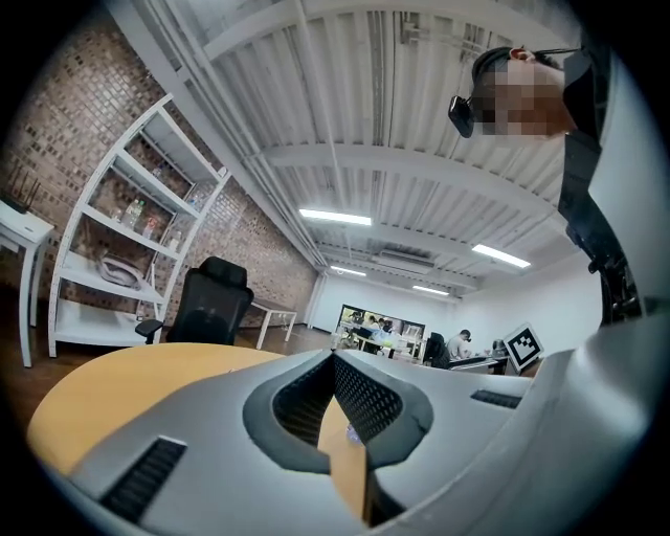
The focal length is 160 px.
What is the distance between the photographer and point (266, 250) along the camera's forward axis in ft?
9.558

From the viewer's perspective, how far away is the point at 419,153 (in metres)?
1.347

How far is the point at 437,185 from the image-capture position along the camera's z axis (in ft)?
5.478

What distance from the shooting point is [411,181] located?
1.782 meters

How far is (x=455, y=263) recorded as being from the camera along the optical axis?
3210mm

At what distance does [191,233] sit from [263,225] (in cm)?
167.1

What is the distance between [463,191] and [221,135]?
310.6 centimetres

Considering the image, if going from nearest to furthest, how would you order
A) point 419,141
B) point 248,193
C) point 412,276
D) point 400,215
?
point 419,141
point 248,193
point 400,215
point 412,276

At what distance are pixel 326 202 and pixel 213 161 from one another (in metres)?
1.883

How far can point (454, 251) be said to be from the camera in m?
2.443

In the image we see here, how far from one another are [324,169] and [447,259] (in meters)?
3.268

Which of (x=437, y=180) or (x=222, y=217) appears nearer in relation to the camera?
(x=437, y=180)

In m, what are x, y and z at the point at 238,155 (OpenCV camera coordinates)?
(-1.238, -1.485, 1.700)

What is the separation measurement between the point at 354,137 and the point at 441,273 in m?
3.900

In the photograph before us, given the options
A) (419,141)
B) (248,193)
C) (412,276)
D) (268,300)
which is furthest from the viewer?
(412,276)

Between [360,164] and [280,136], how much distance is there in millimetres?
1130

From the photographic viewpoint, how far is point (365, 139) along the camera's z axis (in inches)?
56.57

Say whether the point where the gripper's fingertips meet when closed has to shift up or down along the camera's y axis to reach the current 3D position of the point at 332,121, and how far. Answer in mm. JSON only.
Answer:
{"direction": "up", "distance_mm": 1587}

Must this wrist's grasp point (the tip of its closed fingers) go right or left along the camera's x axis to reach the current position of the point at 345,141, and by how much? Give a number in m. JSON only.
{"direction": "right", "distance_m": 0.170}

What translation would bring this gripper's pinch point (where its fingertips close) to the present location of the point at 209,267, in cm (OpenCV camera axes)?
(-78.2, -4.2, 76.8)

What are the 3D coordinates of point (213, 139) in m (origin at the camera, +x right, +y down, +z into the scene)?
(-1.386, -1.492, 1.313)

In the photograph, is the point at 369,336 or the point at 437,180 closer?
the point at 437,180

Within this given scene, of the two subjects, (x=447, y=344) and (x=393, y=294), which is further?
(x=393, y=294)

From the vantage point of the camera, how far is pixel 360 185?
215.3 cm

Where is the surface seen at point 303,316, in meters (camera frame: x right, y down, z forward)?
(-0.888, 1.661, 4.976)

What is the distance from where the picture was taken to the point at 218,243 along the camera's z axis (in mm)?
1886

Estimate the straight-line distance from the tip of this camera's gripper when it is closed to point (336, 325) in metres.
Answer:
4.907
